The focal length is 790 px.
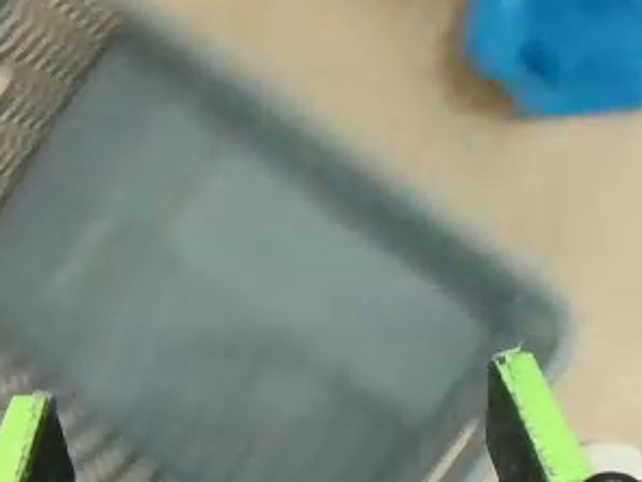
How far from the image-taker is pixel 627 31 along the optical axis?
0.403 m

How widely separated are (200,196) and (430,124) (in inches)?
5.36

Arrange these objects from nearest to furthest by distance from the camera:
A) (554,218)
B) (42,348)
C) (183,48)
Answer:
(183,48), (554,218), (42,348)

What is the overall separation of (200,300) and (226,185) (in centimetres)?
6.7

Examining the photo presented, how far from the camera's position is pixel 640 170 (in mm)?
419

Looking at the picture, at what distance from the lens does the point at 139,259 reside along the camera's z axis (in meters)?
0.448

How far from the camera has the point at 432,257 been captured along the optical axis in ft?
1.412

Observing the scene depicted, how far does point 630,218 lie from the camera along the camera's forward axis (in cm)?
42.1

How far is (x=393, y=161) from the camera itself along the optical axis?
43.4 centimetres

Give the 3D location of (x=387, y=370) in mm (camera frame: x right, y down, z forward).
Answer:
(37, 72, 435)

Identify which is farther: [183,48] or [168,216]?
[168,216]

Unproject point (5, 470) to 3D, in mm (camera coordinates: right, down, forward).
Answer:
(-48, 36, 111)

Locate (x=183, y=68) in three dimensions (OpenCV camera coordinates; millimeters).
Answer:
(-80, -99, 442)

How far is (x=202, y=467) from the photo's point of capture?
0.447 meters

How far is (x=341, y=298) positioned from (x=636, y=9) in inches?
9.08

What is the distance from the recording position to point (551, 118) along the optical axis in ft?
1.390

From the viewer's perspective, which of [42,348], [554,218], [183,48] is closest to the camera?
[183,48]

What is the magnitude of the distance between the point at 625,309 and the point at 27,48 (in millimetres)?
355

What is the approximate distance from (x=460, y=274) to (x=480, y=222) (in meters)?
0.031

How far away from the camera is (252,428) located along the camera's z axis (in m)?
0.443

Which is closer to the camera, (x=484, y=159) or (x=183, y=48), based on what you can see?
(x=183, y=48)

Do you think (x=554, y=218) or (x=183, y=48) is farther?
(x=554, y=218)

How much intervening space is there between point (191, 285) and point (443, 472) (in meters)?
0.181
